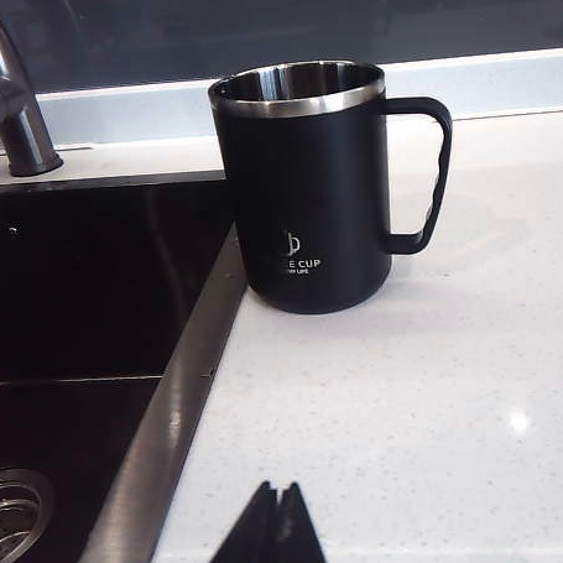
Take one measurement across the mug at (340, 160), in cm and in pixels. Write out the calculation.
Physical size ≈ 12.8 cm
Opposite edges: (320, 60), (369, 295)
Size in the image = sqrt((369 - 320)^2 + (295 - 60)^2) = 240 px
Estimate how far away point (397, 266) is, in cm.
33.2
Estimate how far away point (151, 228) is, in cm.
45.7
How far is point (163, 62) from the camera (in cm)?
56.7
